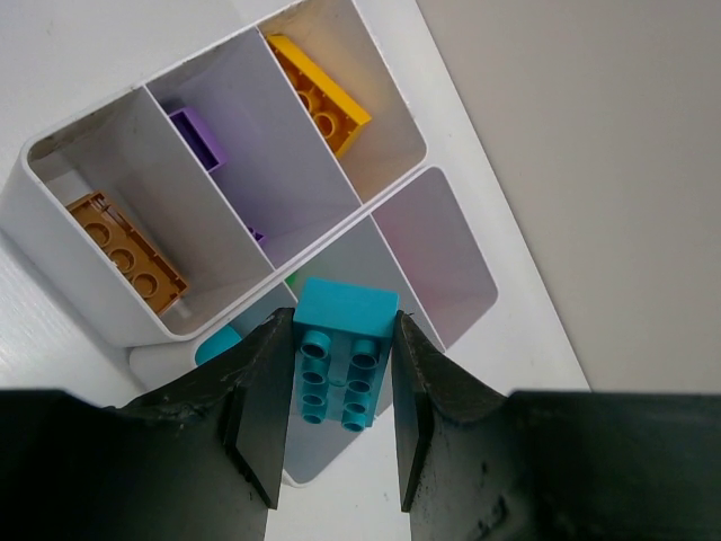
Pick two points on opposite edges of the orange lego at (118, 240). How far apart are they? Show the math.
True span ≈ 6.4 cm
Opposite edges: (81, 198), (173, 301)
Span in pixels = √((173 - 81)² + (301 - 198)²) = 138 px
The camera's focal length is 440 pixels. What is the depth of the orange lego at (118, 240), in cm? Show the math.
Distance from the camera = focal length · true span / span in pixels = 440 · 6.4 / 138 = 20.4 cm
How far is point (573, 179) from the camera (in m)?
0.589
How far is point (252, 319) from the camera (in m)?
0.227
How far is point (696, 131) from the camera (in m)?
0.493
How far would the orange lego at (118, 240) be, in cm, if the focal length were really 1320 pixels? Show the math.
Distance from the camera = focal length · true span / span in pixels = 1320 · 6.4 / 138 = 61.2 cm
